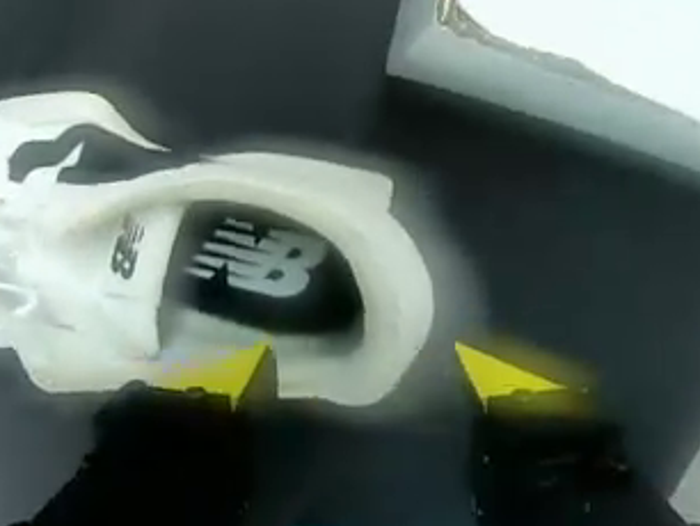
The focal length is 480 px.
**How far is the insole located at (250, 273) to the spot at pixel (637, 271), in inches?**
About 9 in apart.

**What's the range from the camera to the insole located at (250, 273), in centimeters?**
Estimated at 20 cm.

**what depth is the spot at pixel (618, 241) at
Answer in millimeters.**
Estimated at 254 mm.

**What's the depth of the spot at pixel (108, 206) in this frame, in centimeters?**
Close to 14 cm.

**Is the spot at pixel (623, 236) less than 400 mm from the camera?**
yes

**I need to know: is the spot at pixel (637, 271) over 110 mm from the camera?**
yes

